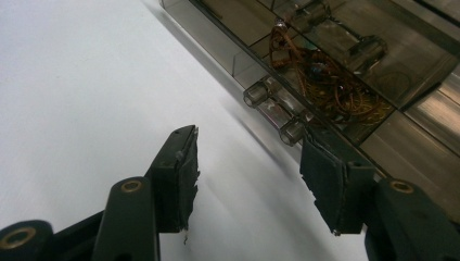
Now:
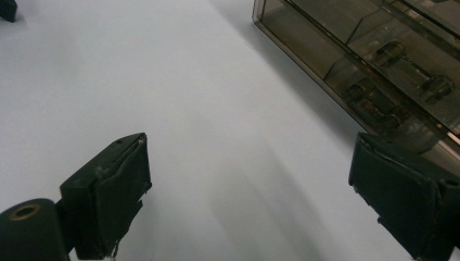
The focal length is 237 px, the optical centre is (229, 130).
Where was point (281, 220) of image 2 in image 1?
[208, 228]
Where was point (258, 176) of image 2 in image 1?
hidden
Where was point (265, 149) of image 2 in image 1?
hidden
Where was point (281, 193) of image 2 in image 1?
[209, 195]
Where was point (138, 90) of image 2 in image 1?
[44, 88]
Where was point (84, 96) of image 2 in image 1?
out of view
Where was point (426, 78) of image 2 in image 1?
[356, 41]
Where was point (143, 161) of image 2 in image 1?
on the gripper
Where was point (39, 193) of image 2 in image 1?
out of view
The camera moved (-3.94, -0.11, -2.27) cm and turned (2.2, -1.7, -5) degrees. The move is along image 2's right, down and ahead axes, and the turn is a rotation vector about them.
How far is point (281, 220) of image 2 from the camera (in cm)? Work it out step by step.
In image 1: (208, 228)
Lens distortion: small
Corrected for the turn = (208, 228) rotated by (-2.2, 1.7, 5) degrees = (206, 237)
Parallax in x = 206 - 281 = -75 px
Pixels from centre = 206 - 229 = -23 px
Depth = (focal length * move right - pixels from centre * move ahead) / parallax = (237 * (-3.94) - (-23) * (-2.27)) / (-75) = (-933.78 - 52.21) / (-75) = -985.99 / (-75) = 13.1 cm
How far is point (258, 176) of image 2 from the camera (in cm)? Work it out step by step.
In image 1: hidden, so can't triangulate
Depth by eye ~ 14.1 cm
